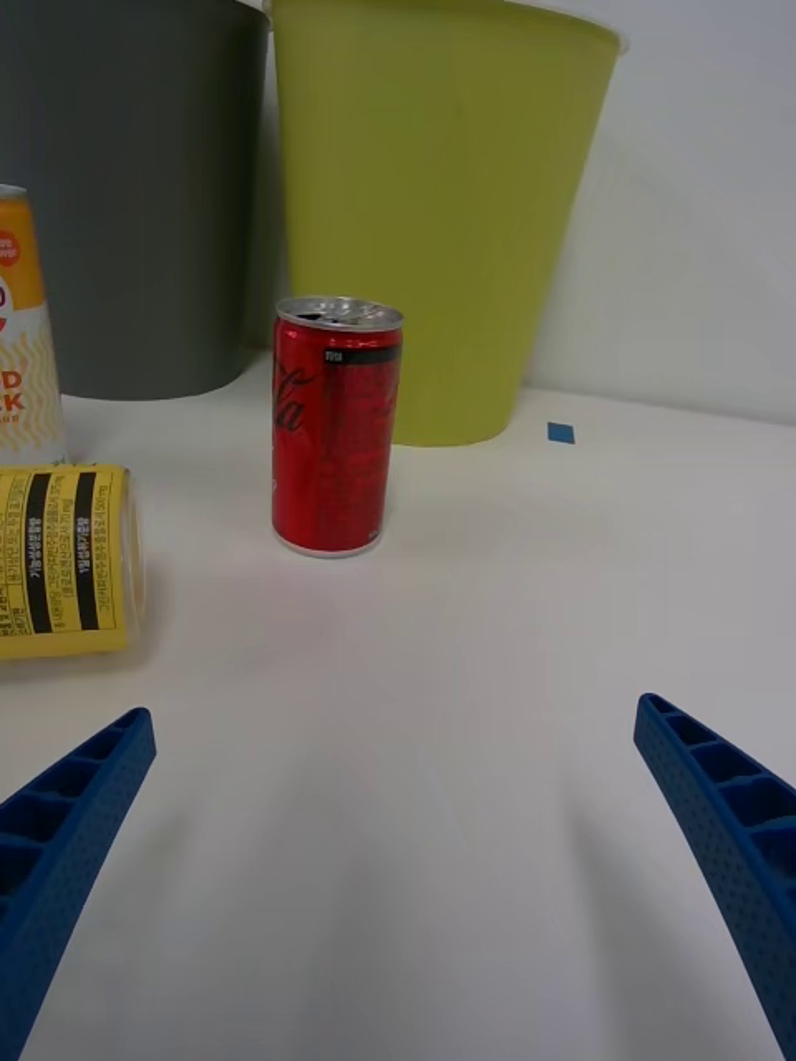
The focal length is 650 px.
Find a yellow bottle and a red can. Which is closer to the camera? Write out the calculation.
Yellow bottle: at (68, 559), depth ≈ 19.1 cm
Red can: at (337, 426), depth ≈ 26.2 cm
Depths: 19.1 < 26.2
Closer to the camera: yellow bottle
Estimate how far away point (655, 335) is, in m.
0.53
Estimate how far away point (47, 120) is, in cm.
33.6
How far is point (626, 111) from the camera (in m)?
0.46
